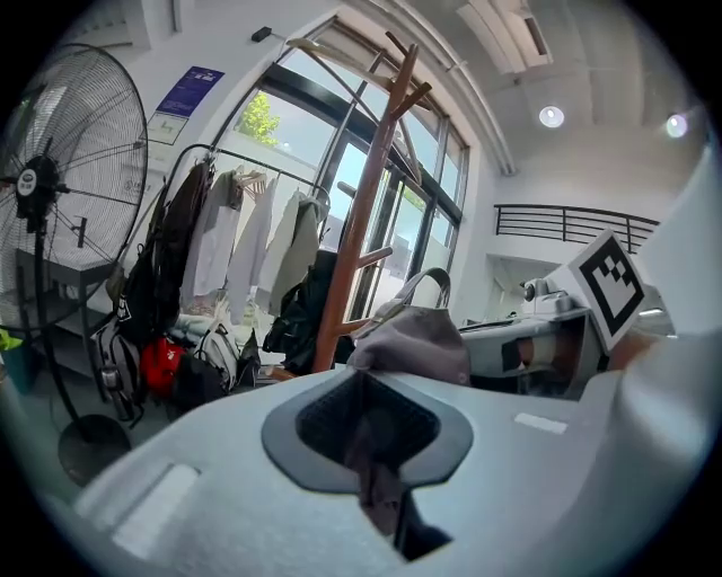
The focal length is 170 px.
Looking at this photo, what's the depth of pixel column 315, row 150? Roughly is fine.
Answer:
1.3 metres
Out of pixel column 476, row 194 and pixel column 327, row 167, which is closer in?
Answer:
pixel column 327, row 167
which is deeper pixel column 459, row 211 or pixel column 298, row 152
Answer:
pixel column 459, row 211
